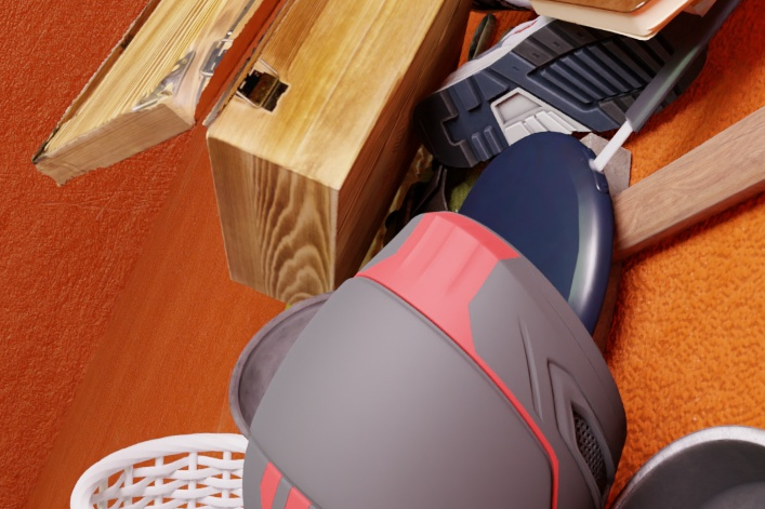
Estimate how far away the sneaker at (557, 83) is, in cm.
70.6
